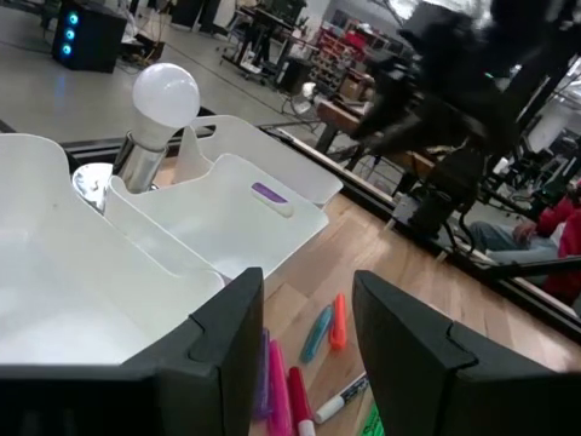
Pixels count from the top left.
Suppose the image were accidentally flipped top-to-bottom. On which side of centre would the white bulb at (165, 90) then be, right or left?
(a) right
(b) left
(b) left

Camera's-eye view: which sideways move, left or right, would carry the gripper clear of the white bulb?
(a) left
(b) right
(b) right

